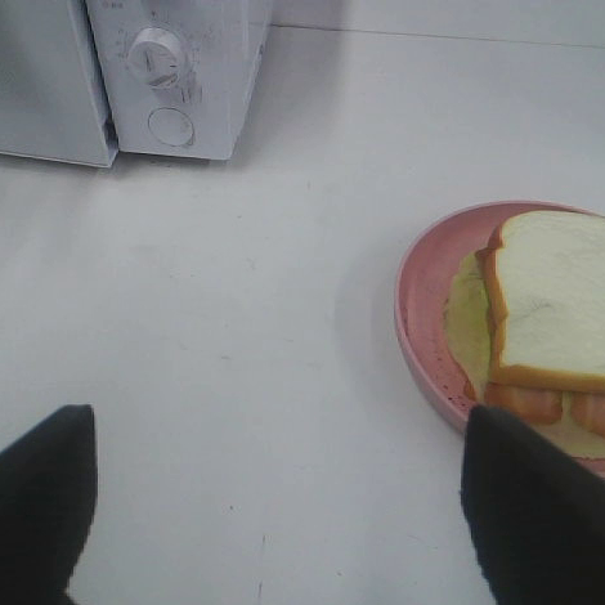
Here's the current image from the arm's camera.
the round button near [170, 125] width - 3 centimeters
